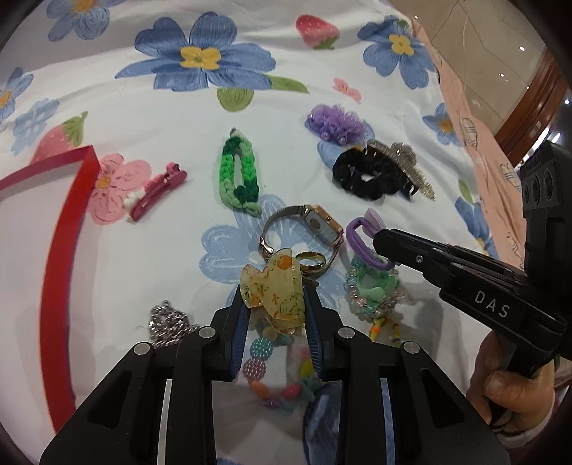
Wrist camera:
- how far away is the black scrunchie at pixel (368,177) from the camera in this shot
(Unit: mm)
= 223
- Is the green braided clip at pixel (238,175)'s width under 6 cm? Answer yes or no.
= Yes
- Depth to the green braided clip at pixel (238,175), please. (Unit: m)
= 0.179
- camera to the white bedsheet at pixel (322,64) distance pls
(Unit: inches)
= 15.2
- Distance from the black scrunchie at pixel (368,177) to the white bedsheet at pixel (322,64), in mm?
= 364
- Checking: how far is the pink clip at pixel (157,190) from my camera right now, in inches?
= 6.1
